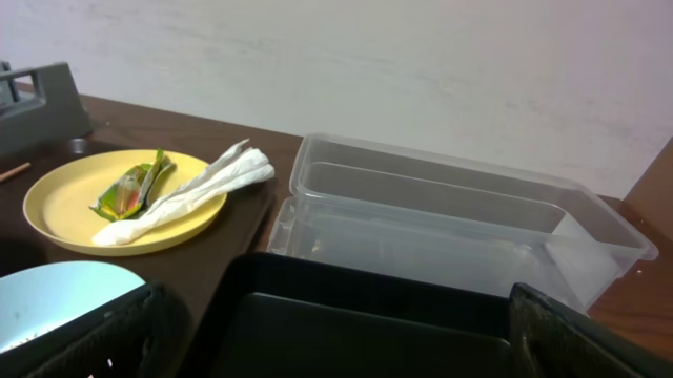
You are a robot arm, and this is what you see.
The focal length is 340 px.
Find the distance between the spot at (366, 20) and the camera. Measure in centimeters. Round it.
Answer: It's 51 centimeters away.
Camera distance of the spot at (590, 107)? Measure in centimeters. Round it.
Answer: Approximately 55 centimeters.
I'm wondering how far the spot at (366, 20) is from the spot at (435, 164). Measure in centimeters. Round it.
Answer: My estimate is 27 centimeters.
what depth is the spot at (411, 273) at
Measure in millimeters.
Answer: About 328 millimeters from the camera.
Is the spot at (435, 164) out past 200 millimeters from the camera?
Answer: Yes
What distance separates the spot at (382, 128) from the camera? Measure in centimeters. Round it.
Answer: The camera is 60 centimeters from the spot at (382, 128).
